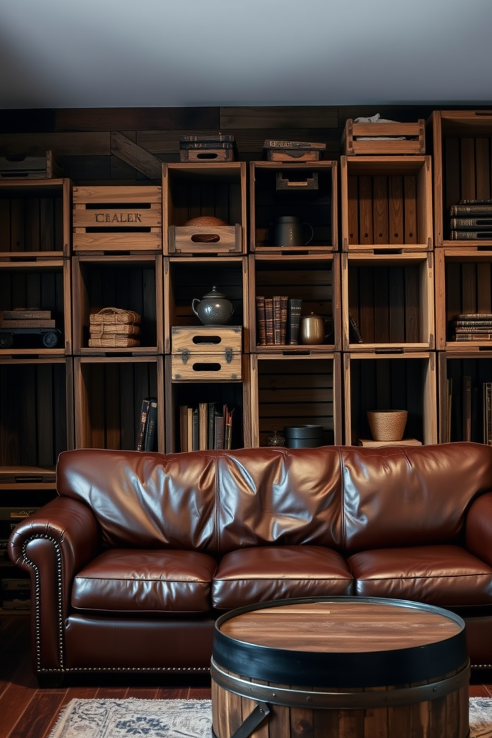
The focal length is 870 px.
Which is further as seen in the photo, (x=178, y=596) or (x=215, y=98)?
(x=215, y=98)

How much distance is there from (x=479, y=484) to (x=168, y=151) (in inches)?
98.6

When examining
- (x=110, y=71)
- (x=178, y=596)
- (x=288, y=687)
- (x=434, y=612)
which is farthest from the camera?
(x=110, y=71)

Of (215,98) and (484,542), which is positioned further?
(215,98)

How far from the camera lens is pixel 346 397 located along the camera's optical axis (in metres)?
4.50

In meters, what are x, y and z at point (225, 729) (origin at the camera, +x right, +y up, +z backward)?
(-0.06, -1.04, -2.48)

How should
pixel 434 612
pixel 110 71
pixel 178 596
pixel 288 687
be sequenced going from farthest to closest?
pixel 110 71, pixel 178 596, pixel 434 612, pixel 288 687

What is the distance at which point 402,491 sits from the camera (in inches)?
155

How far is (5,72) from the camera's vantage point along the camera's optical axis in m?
4.37

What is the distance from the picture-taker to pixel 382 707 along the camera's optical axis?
2299mm

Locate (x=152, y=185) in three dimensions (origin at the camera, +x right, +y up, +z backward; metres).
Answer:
(-0.52, 1.02, -4.88)

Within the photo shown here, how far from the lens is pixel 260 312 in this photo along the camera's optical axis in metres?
4.59

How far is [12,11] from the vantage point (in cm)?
365

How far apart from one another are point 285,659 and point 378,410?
267 cm

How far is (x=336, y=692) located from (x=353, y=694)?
0.05m

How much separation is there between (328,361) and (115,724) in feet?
8.20

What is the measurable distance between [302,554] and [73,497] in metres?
1.11

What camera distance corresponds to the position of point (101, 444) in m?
4.92

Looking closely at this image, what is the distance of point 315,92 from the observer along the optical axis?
4.70m

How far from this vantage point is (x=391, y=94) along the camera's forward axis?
15.5 ft

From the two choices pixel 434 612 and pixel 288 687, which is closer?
pixel 288 687

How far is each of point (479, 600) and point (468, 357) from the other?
4.93 ft

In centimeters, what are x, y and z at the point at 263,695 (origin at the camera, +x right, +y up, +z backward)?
(5, -90, -237)
